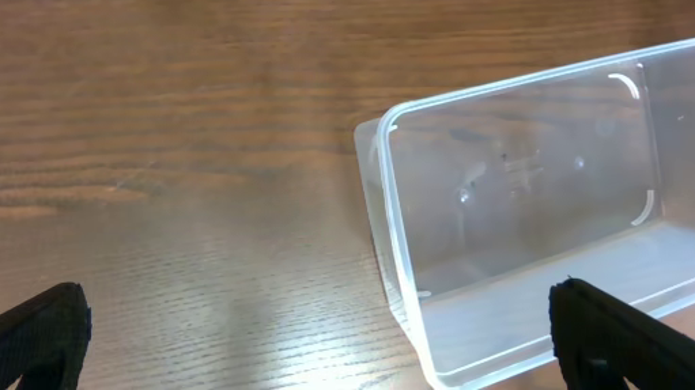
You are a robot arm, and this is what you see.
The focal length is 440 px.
In 3D, how far are the fingertips from the container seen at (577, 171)?
=> 38.0 cm
